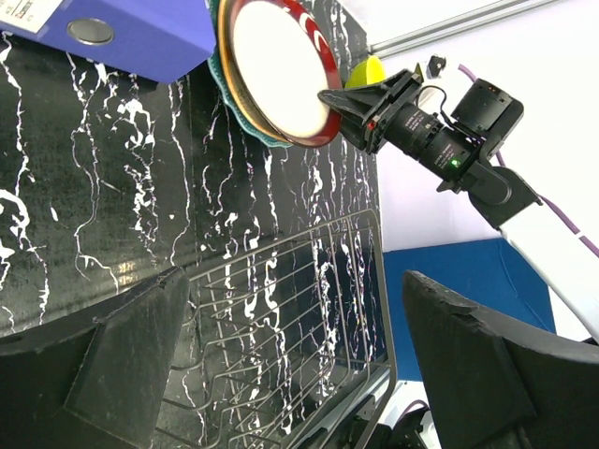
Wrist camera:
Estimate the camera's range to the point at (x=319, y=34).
Around 50.4 cm
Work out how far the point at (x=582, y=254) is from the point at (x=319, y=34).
Around 42.4 cm
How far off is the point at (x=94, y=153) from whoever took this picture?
Around 29.0 cm
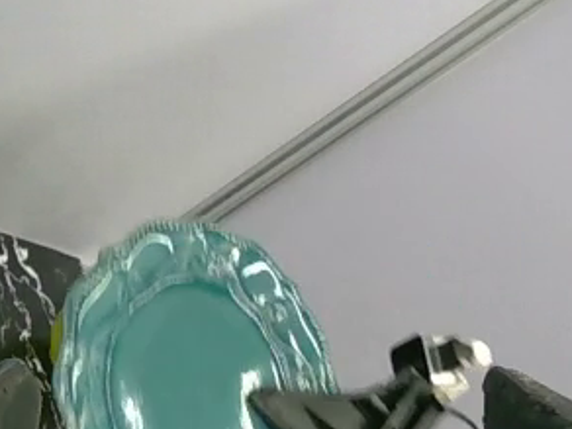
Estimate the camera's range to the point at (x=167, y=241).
Around 45.1 cm
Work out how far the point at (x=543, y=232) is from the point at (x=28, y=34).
Around 59.1 cm
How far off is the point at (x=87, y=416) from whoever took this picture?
Around 36.9 cm
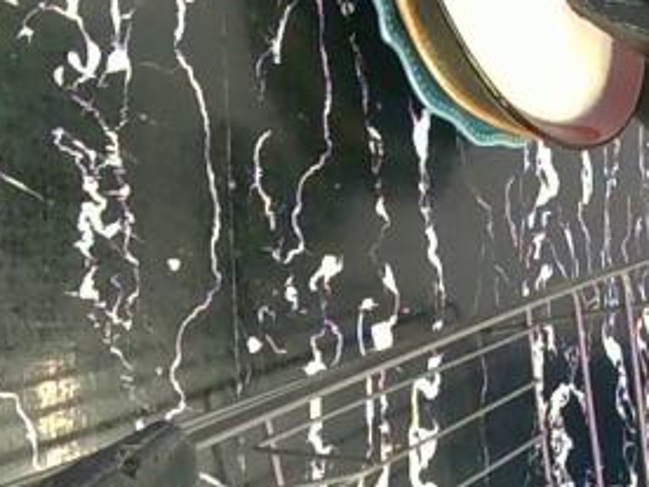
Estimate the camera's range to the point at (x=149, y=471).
Around 12.8 cm
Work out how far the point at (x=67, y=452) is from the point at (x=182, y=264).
Around 8.0 cm
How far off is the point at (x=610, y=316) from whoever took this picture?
Around 61.0 cm
